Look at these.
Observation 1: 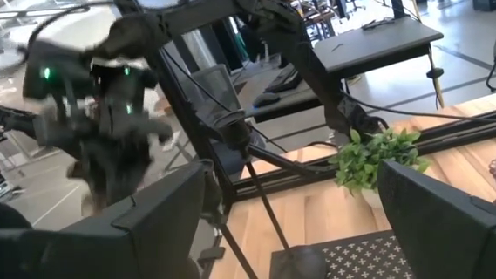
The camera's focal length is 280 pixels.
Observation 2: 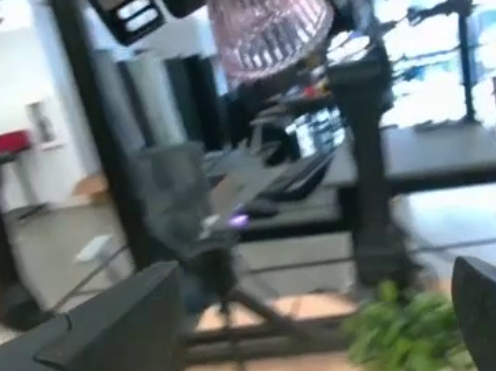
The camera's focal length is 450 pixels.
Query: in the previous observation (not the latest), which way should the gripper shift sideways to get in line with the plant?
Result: right
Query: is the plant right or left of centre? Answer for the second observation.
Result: right
